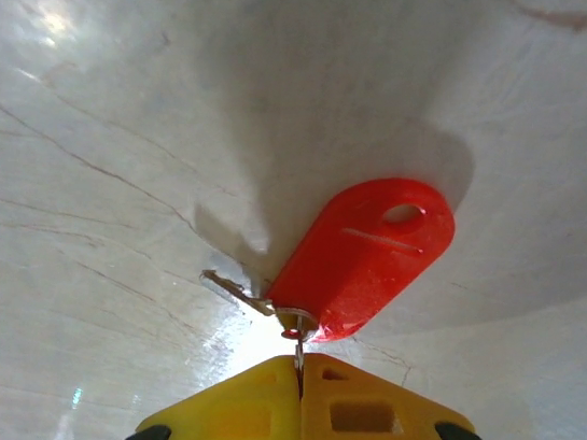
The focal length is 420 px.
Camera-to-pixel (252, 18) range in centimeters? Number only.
4.5

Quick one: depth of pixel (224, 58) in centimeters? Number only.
4.9

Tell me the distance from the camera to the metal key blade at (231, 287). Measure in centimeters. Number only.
8.2

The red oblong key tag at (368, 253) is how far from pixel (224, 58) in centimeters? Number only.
3.9

